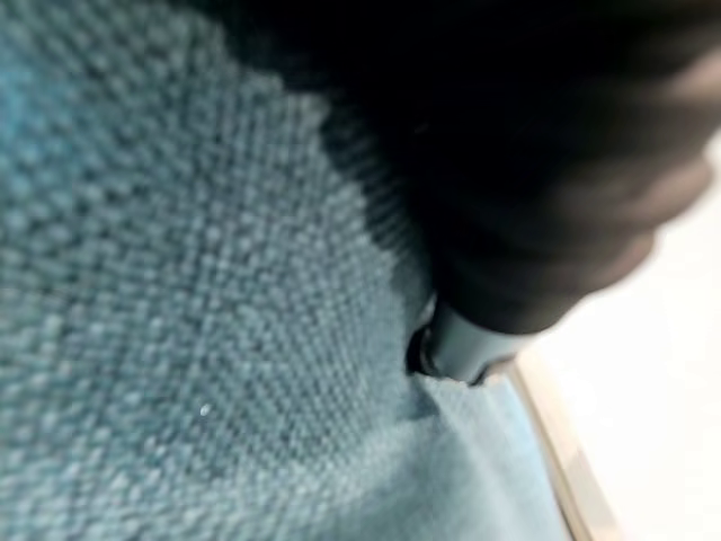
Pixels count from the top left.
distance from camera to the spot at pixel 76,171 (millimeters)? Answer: It's 46 millimeters away.
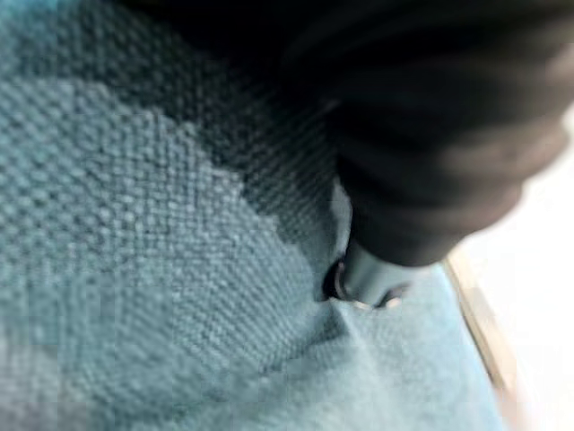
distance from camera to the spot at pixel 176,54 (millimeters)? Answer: It's 62 millimeters away.
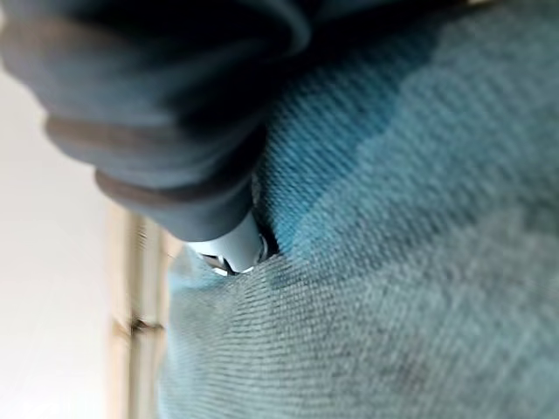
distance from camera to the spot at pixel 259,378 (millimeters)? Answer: It's 101 millimeters away.
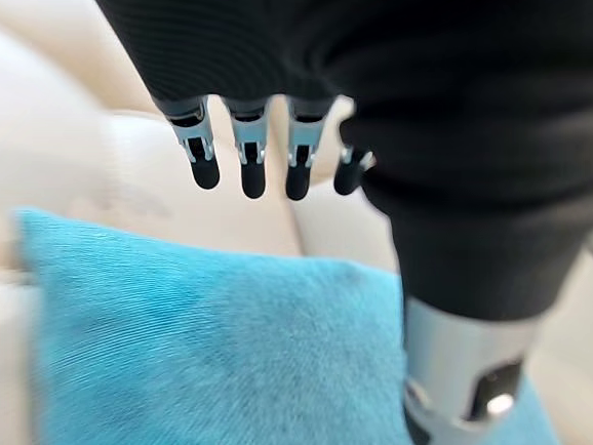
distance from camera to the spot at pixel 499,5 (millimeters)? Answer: It's 41 millimeters away.
